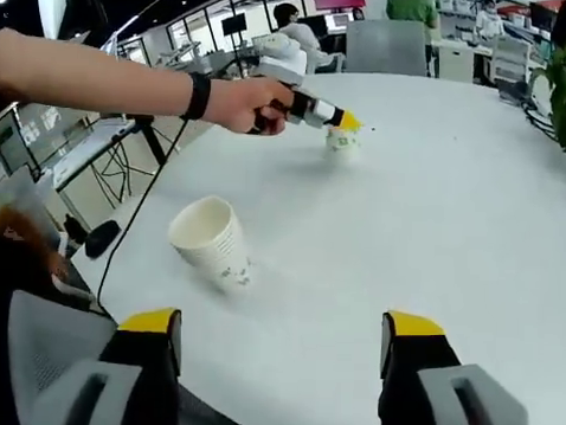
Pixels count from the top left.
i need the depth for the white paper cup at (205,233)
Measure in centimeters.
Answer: ~28 centimeters
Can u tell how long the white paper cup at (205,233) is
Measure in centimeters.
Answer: ~11 centimeters
